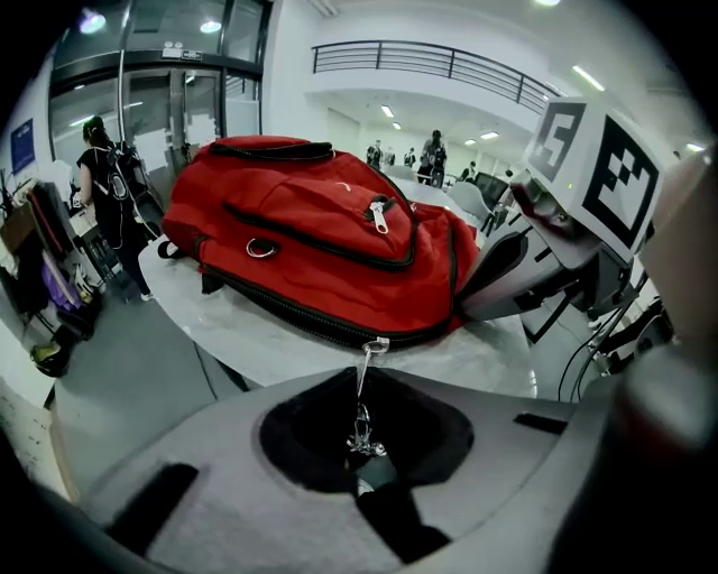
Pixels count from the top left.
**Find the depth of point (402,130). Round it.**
3.6 metres

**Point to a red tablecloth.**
no red tablecloth in view

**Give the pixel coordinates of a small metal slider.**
(377,345)

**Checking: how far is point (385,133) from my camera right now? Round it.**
3.7 metres

